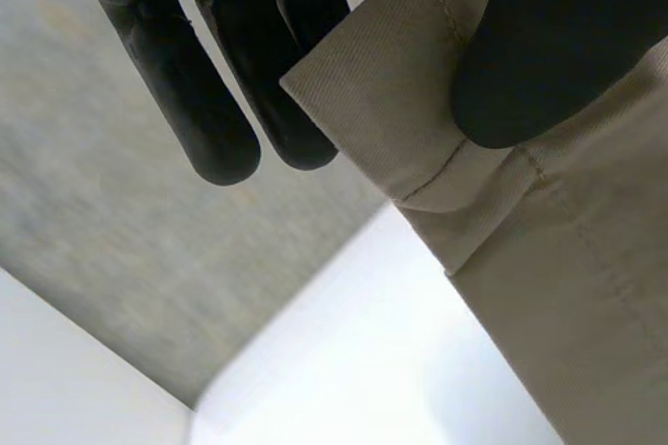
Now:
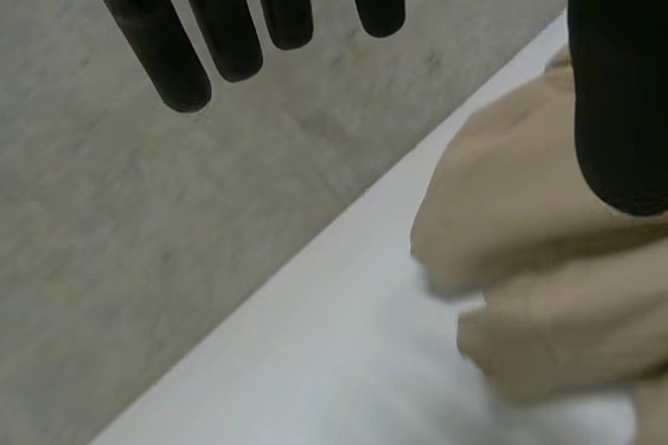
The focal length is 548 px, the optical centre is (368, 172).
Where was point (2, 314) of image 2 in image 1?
[203, 214]
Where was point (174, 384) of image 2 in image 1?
[342, 267]
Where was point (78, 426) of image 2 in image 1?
[269, 300]
